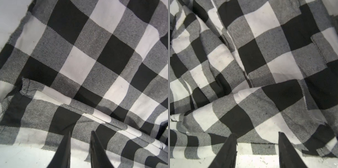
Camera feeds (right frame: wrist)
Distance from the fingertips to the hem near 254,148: 81 millimetres.
